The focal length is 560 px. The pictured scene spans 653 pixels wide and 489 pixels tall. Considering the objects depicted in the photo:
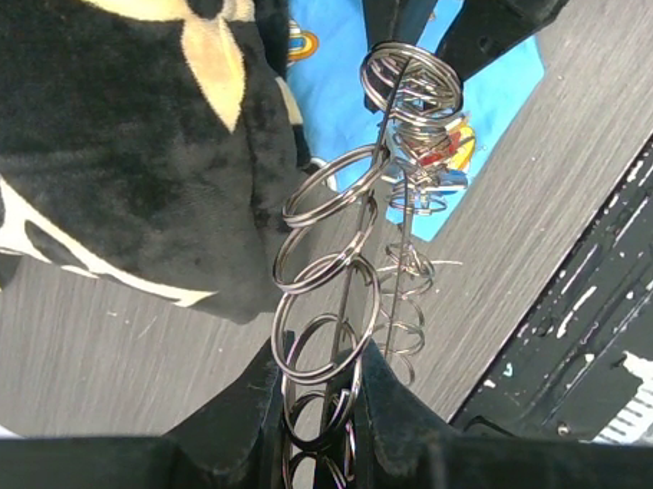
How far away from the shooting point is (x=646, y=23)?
0.358 meters

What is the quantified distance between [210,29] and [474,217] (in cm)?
23.0

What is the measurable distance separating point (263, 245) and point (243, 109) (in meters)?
0.097

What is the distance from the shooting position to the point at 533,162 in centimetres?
40.4

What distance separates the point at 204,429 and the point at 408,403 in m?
0.034

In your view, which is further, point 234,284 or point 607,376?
point 607,376

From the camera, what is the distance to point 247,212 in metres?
0.368

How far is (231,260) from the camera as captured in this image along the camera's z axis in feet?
1.202

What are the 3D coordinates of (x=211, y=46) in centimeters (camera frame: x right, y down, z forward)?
(-6.4, -11.1, 32.1)

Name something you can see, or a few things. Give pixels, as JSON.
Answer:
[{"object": "metal rings", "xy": [431, 154]}, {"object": "keyring", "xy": [326, 321]}]

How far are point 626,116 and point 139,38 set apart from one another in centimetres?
30.7

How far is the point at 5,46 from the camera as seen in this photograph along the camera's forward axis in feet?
0.865

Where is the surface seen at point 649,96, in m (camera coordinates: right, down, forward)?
(0.210, -0.096, 0.371)

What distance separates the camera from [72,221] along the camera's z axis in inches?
12.33

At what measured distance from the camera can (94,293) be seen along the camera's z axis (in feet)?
1.836

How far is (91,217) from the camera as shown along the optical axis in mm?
312

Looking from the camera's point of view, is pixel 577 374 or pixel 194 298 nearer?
pixel 194 298

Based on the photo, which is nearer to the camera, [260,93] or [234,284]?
[260,93]
